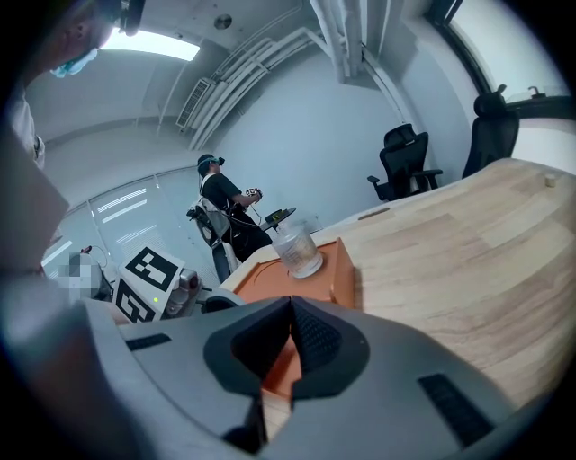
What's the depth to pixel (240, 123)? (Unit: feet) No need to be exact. 7
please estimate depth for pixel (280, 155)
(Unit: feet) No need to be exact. 7
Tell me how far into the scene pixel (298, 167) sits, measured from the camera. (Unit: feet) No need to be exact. 7
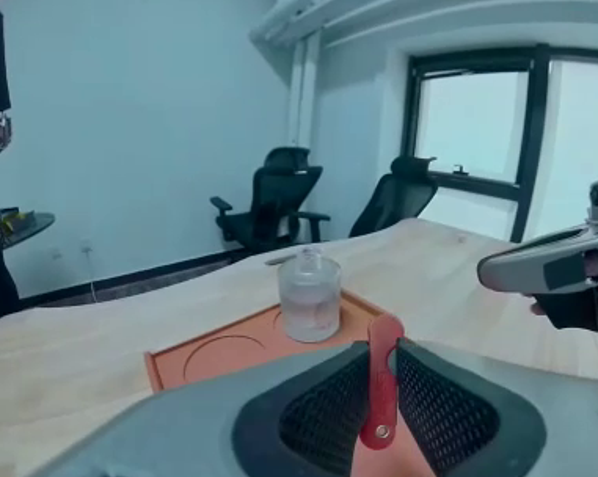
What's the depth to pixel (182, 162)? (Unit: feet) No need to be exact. 6
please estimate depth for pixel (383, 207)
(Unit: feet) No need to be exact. 4
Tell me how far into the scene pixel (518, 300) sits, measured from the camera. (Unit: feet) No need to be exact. 1
